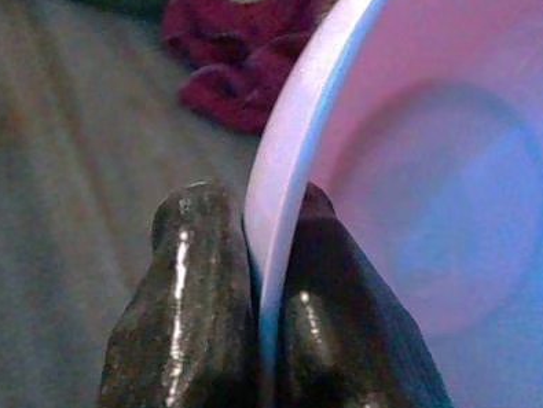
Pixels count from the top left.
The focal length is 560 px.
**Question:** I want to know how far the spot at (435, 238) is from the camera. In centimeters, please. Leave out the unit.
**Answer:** 13.0

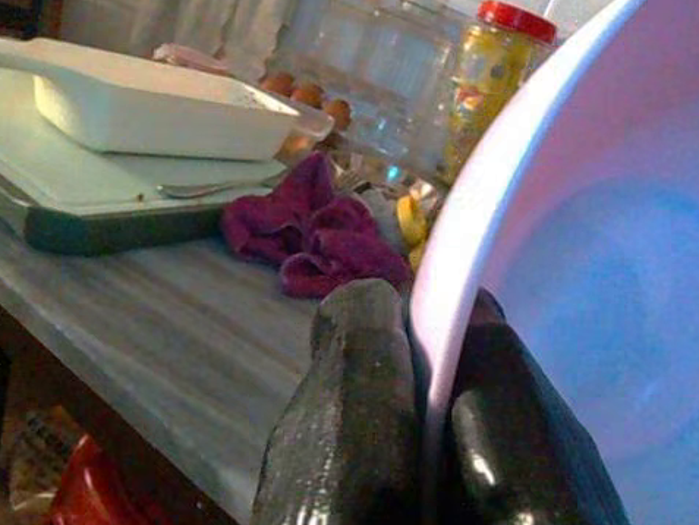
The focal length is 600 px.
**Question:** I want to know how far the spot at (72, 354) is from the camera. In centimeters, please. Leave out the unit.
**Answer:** 24.6

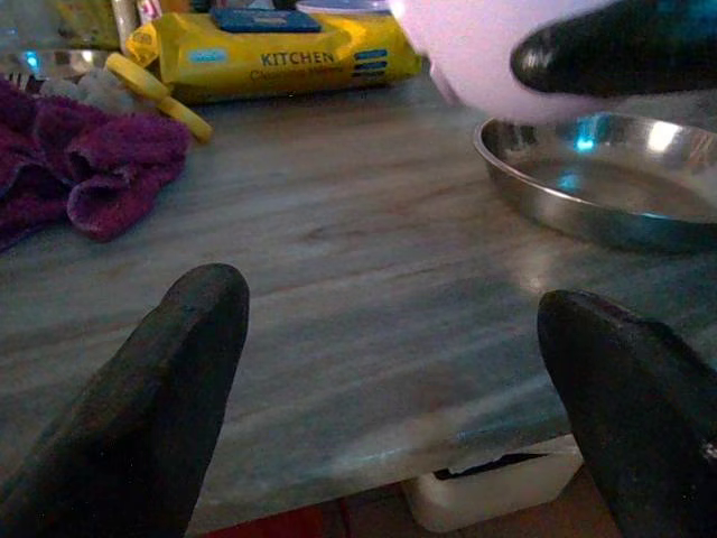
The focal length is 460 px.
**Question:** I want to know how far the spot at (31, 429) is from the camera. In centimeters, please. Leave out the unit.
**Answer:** 13.0

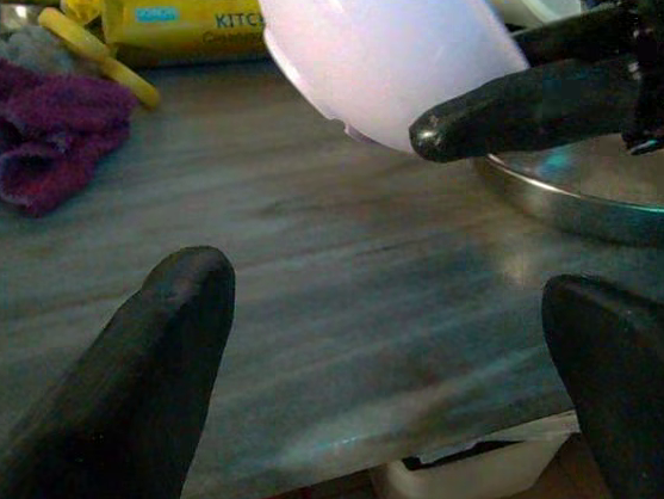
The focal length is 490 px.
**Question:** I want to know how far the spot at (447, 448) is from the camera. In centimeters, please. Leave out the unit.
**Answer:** 13.3

